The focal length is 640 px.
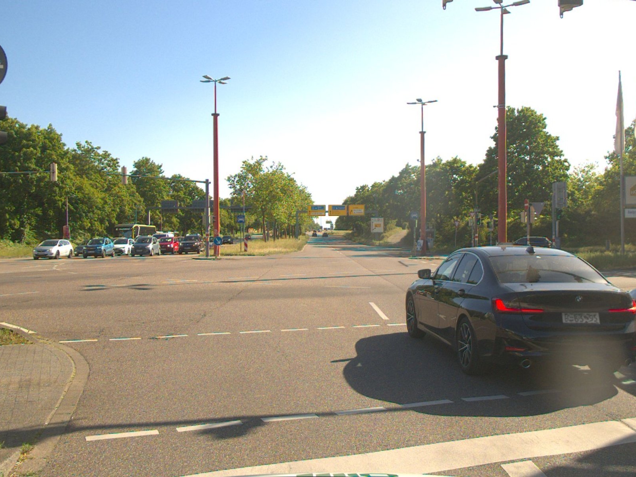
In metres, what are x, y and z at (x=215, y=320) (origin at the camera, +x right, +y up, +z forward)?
(-1.92, -1.46, 11.99)

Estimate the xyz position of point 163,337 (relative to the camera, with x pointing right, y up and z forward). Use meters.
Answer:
(-2.43, -1.49, 10.11)

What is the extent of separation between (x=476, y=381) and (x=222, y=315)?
6593 mm

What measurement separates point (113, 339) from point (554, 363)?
6560 mm

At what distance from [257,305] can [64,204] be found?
65.1 meters

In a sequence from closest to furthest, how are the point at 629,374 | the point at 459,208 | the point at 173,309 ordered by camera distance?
the point at 629,374, the point at 173,309, the point at 459,208

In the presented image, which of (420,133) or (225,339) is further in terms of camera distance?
(420,133)

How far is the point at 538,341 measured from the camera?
6360 mm

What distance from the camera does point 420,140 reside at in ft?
181

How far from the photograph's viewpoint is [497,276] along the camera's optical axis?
6.96 m

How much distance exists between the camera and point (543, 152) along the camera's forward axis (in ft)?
211

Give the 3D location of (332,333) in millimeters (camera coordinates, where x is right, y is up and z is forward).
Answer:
(232, -1480, 10503)

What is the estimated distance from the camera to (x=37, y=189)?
6309 centimetres

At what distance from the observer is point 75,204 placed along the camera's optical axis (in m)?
74.1

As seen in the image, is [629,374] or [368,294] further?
[368,294]

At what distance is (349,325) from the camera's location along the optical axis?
11514mm

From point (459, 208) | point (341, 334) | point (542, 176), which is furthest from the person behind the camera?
point (459, 208)

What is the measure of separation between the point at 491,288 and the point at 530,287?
2.01ft

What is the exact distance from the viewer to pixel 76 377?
7.27 metres

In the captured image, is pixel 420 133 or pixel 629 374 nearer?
pixel 629 374

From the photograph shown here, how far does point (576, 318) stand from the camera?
21.1ft

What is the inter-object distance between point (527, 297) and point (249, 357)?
12.3 feet

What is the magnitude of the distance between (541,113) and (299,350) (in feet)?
213
